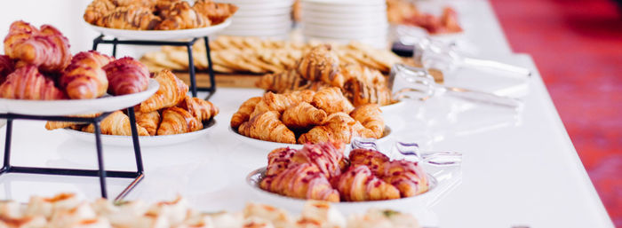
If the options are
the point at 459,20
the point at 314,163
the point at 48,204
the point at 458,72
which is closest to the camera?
the point at 48,204

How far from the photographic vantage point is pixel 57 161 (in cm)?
109

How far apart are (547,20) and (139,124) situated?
24.6 feet

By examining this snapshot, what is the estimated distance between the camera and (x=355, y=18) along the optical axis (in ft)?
6.85

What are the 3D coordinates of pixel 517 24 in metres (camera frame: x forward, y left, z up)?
(7.48, -2.28, 0.99)

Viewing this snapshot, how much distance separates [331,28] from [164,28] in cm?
85

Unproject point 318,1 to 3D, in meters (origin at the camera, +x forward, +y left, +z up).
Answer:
(2.10, -0.02, 0.35)

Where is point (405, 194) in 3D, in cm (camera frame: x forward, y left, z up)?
(84, -12, -10)

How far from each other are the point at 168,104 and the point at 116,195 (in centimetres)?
24

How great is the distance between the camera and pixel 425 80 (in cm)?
149

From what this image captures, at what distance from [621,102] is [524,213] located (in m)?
4.05

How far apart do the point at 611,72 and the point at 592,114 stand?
1.27 metres

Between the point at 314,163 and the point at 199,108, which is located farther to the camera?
the point at 199,108

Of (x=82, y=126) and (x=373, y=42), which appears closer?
(x=82, y=126)

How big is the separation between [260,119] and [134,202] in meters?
0.46

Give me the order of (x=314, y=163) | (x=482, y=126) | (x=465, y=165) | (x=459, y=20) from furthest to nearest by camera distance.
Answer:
(x=459, y=20) → (x=482, y=126) → (x=465, y=165) → (x=314, y=163)

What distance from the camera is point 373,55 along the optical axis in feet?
5.85

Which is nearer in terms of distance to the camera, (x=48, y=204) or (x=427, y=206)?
(x=48, y=204)

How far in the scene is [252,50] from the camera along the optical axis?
1852 millimetres

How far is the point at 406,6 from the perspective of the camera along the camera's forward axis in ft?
11.7

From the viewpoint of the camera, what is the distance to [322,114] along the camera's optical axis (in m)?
1.13

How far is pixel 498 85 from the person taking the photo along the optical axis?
1811 mm

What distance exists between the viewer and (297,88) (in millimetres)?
1485
